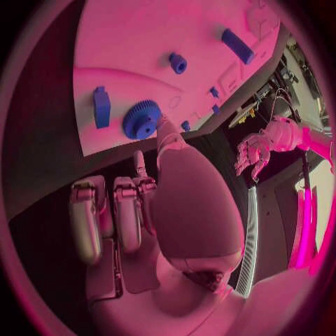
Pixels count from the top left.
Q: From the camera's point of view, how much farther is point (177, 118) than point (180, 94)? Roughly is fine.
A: Around 67mm.
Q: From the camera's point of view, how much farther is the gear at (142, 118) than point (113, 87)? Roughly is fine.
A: Around 47mm.
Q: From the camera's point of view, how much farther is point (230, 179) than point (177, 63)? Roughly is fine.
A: Around 1277mm.
